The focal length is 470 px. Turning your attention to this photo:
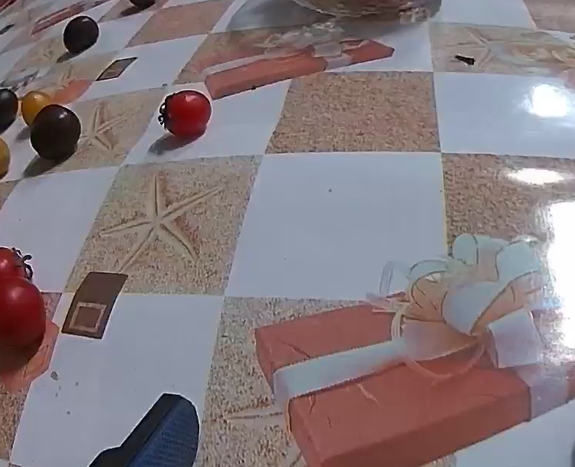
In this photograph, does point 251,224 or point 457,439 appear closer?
point 457,439

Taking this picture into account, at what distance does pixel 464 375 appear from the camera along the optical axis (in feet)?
0.36

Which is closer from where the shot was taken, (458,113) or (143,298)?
(143,298)

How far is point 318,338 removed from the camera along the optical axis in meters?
0.12

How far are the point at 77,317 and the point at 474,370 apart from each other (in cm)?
12.6

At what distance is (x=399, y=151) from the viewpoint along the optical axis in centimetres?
16.8

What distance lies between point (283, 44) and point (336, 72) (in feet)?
0.15

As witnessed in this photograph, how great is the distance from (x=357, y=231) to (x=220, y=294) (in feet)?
0.15

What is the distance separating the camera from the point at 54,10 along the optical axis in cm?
41.8

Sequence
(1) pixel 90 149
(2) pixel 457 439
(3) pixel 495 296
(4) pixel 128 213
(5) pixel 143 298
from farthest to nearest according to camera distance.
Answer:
(1) pixel 90 149 → (4) pixel 128 213 → (5) pixel 143 298 → (3) pixel 495 296 → (2) pixel 457 439

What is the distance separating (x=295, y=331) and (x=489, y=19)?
0.720 feet

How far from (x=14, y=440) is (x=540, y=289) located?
16.9cm

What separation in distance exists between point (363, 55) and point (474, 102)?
0.07 m

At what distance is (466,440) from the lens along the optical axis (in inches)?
3.88

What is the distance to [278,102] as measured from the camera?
0.669 ft

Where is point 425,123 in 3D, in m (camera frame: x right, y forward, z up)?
(0.053, 0.177, 0.044)

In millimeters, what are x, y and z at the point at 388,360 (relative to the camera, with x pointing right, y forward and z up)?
(25, 117, -33)

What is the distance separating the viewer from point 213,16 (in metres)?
0.29

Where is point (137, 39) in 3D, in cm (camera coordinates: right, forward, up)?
(-10.8, 29.4, 13.2)

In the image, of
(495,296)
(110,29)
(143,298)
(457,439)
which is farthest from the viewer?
(110,29)

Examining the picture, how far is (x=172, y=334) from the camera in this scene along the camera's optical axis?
0.14 m

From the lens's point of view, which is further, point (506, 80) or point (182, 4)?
point (182, 4)

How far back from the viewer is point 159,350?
132mm
